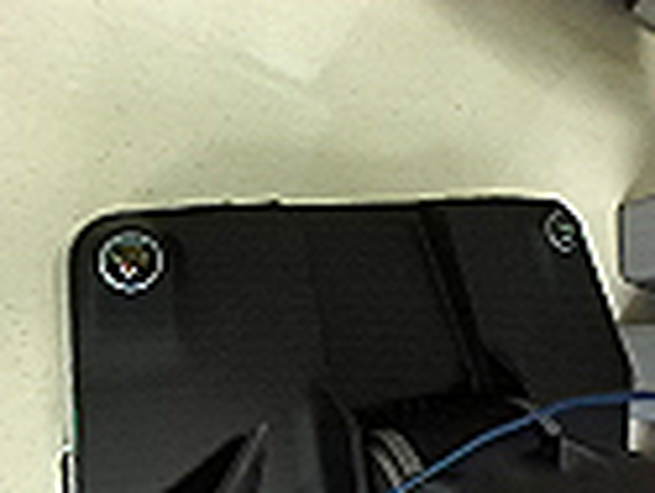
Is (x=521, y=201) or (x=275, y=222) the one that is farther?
(x=521, y=201)

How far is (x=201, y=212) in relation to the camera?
0.484 meters

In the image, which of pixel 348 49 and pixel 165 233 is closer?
pixel 165 233

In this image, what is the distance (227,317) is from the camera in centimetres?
46.1

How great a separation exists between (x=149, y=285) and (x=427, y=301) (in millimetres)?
314

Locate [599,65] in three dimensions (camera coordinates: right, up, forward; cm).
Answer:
(68.4, 45.5, 118.3)

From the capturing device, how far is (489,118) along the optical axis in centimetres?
102.7

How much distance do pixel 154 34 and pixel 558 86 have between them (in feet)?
2.922

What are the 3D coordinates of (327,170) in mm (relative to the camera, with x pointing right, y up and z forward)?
(0, 139, 872)

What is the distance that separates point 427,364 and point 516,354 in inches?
4.27

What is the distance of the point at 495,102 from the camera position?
3.435 feet

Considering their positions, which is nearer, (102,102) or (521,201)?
(521,201)

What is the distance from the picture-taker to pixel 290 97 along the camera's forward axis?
34.68 inches

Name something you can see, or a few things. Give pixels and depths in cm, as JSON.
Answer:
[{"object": "pale speckled floor", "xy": [159, 118], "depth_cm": 78.0}]

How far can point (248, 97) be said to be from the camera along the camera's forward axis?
852 mm

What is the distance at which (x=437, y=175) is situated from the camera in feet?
3.094

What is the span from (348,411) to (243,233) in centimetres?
20.3

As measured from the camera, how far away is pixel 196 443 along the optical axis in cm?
42.0
